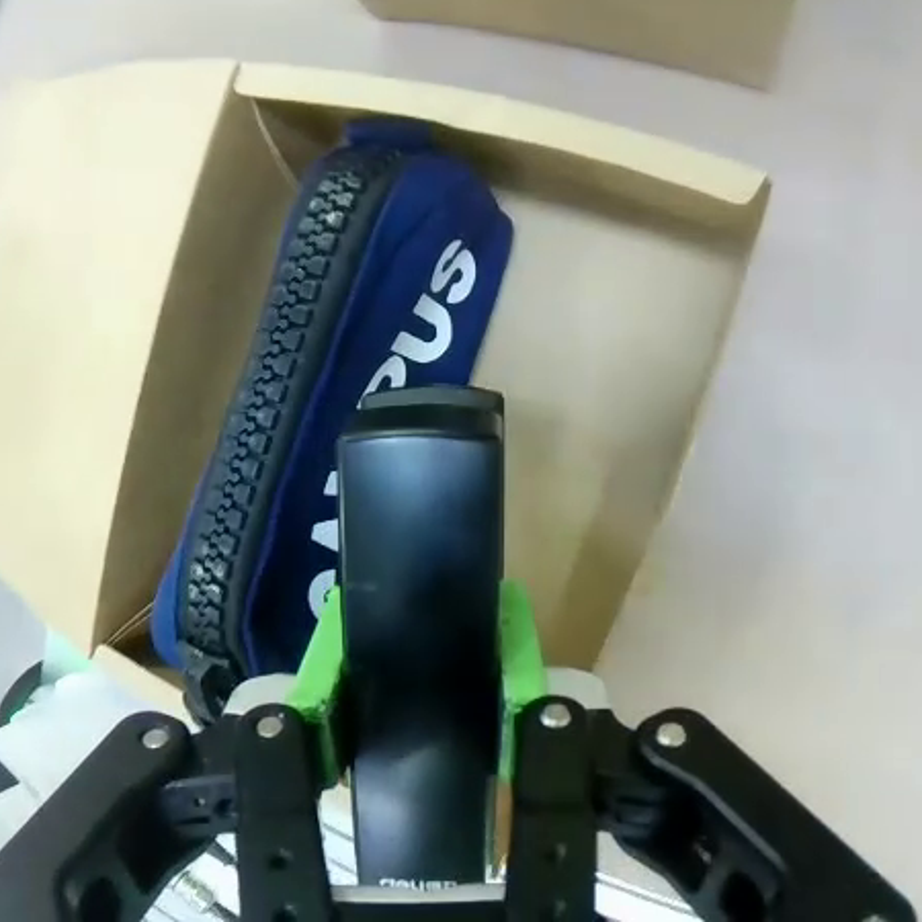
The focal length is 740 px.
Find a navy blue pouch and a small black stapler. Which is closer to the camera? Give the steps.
Navy blue pouch: pixel (369, 330), depth ≈ 23.4 cm
Small black stapler: pixel (423, 533), depth ≈ 11.9 cm
Compare the depths: 11.9 < 23.4
Closer to the camera: small black stapler
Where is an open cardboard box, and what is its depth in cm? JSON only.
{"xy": [552, 134], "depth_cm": 19.4}
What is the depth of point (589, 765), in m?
0.096
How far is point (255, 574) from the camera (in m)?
0.219
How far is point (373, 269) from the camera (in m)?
0.224
